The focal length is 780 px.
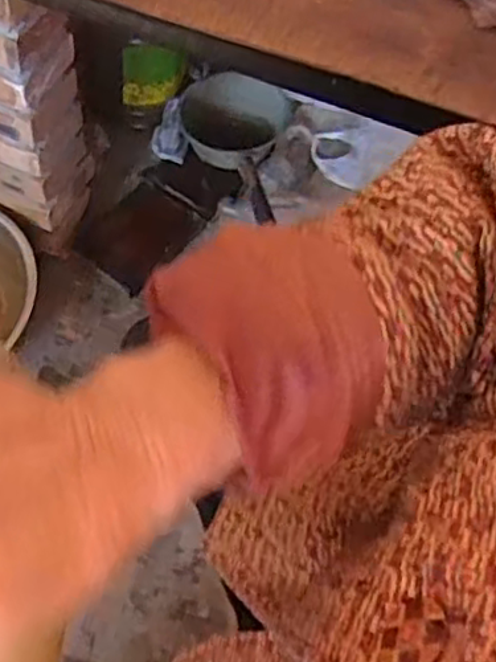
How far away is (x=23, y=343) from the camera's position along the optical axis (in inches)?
43.04

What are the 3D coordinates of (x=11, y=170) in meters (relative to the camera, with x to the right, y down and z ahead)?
(-0.318, -0.215, 0.998)

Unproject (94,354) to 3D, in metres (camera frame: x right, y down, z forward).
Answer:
(-0.219, 0.029, 1.102)

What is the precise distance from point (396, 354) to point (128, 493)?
0.378 ft

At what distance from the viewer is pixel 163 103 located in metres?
1.214

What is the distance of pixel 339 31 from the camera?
1.833ft

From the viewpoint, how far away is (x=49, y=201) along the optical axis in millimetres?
1093

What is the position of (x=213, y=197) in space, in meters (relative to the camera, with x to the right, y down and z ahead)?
(-0.055, -0.208, 1.193)

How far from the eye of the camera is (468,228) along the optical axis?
315 millimetres

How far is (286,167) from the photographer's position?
1181mm

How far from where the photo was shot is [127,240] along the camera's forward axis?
1264 mm

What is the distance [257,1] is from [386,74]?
0.392 feet

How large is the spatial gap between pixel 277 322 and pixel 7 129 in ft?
2.453

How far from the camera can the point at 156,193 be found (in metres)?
1.190

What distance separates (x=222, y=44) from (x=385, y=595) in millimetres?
412

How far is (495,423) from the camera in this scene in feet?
1.038

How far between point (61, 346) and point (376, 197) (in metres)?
0.826
